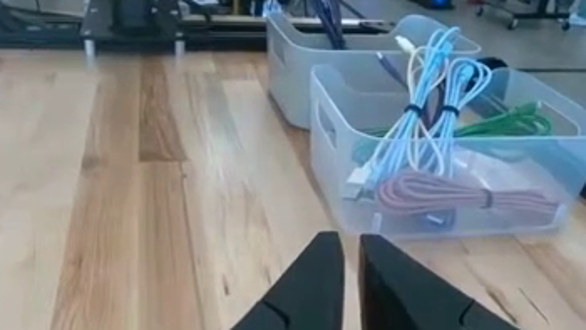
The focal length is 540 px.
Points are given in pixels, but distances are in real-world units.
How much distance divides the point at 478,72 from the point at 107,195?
323 millimetres

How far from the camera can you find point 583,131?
0.389 meters

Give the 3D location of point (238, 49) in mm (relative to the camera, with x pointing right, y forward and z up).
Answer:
(-71, 712, 152)

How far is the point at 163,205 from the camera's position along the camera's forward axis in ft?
1.271

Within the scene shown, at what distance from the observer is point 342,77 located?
1.559 ft

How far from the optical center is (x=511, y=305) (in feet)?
1.070

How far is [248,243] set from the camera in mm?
357

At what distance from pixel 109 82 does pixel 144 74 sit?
0.044m

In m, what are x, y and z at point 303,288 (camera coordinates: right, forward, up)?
(0.002, 0.079, -0.018)

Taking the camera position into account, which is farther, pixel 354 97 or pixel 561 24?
pixel 561 24

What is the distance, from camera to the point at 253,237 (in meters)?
0.365

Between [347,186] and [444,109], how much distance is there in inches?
4.90

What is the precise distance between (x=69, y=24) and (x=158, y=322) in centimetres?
50.2

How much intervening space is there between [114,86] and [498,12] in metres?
4.920

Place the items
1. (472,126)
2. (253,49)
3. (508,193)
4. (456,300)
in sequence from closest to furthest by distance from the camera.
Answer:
(456,300) → (508,193) → (472,126) → (253,49)

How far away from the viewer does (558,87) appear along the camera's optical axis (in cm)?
344.2

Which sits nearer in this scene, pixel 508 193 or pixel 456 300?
pixel 456 300

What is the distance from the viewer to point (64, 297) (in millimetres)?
301

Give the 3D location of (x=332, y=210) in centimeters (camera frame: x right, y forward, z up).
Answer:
(2.9, 39.5, -3.3)

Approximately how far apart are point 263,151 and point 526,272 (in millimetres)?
229

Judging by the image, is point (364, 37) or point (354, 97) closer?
point (354, 97)

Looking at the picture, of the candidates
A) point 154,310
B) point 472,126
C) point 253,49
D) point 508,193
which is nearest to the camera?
point 154,310

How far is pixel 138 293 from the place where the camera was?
30.9 centimetres
